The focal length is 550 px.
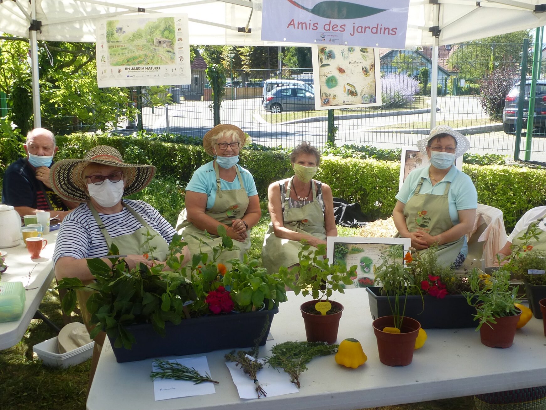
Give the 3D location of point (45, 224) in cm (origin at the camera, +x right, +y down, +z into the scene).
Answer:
(-144, 13, 354)

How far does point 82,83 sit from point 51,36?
454 cm

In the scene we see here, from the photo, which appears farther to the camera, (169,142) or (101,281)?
(169,142)

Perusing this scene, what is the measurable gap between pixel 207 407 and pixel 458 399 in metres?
2.05

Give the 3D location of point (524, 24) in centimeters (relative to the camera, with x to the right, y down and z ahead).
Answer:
(181, -130, 391)

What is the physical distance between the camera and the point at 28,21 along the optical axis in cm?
500

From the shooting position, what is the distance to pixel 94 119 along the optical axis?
9.70 m

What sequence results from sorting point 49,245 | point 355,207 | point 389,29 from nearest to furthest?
1. point 389,29
2. point 49,245
3. point 355,207

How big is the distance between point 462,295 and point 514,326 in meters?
0.21

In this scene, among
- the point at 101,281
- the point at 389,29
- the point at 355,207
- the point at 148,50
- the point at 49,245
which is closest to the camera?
the point at 101,281

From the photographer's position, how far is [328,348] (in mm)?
1926

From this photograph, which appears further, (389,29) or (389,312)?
(389,29)

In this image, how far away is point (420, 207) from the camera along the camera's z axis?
3.73 meters

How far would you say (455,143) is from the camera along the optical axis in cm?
369

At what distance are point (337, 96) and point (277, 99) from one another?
255 inches

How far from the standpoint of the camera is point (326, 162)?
744cm

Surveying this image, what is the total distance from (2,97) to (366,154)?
6.31 meters

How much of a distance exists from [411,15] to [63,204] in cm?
336

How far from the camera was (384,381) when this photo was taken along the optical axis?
1.72 m

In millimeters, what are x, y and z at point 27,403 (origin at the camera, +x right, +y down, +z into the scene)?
(-1404, 1140, 3188)

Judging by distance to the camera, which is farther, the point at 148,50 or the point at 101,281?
the point at 148,50

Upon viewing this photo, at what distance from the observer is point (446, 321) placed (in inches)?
82.6

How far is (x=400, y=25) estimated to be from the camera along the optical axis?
262cm
